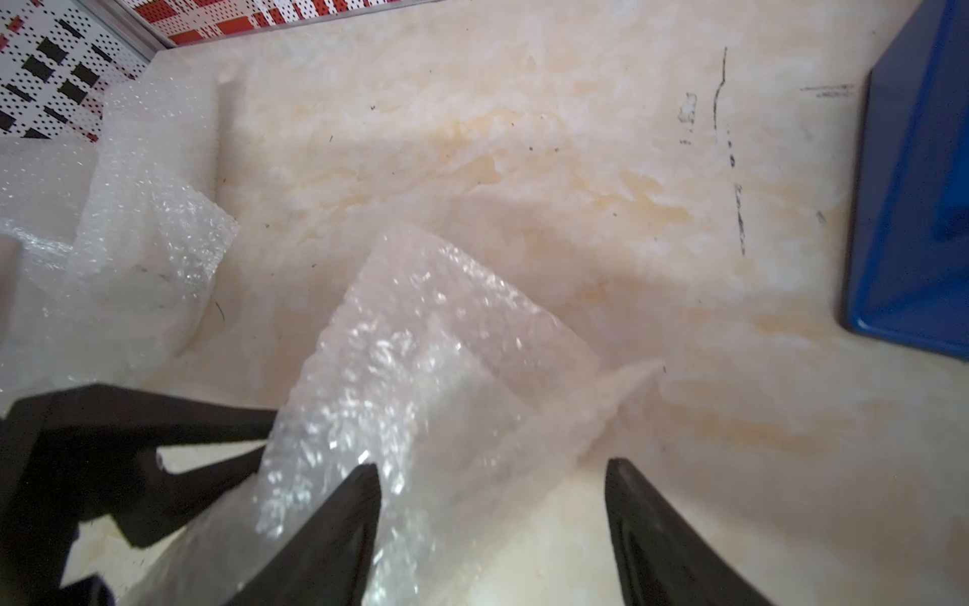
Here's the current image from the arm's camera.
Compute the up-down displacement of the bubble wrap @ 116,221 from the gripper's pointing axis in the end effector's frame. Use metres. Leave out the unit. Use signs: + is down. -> -0.019
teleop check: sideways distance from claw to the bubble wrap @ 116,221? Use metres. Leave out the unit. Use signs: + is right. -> -0.293
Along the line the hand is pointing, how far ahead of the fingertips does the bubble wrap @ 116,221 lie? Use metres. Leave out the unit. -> 0.196
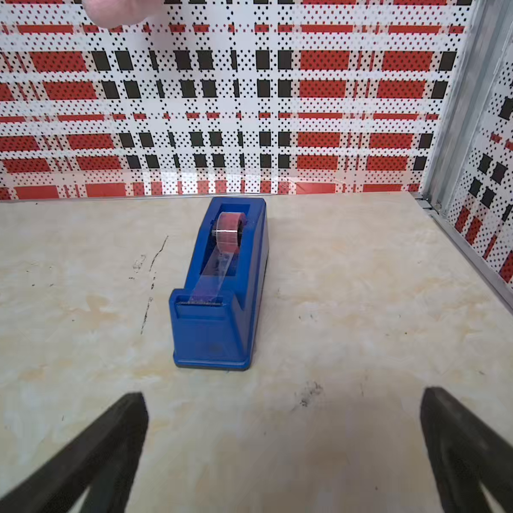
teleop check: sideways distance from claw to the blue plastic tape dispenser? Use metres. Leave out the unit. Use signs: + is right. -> -0.045
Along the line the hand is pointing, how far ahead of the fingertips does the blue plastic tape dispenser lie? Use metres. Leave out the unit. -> 0.097
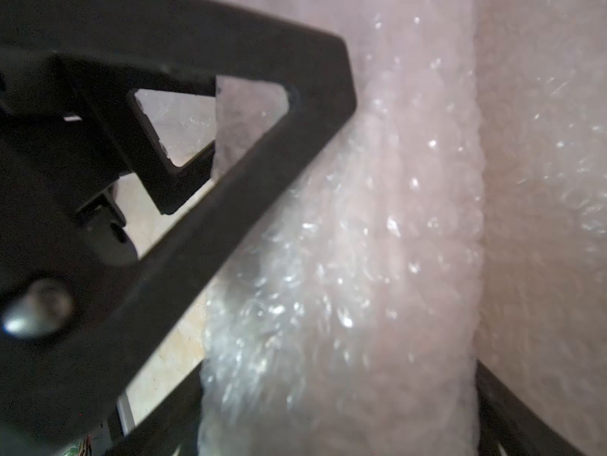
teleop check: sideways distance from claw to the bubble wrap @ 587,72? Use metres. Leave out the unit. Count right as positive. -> 0.095
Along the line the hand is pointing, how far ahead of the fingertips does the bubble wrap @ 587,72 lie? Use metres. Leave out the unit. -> 0.049
